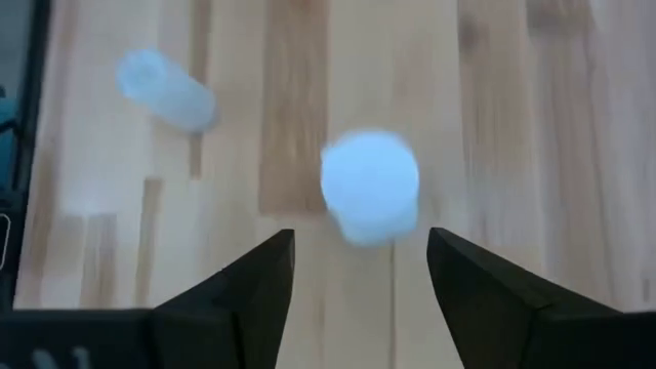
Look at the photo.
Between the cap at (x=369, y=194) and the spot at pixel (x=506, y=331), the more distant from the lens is the cap at (x=369, y=194).
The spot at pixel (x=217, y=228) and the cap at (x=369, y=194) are 13.5 centimeters apart.
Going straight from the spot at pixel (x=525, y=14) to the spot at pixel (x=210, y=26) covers 22.2 centimeters.
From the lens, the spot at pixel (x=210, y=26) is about 25.2 centimeters away.
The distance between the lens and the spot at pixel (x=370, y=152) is 13.6 centimeters.
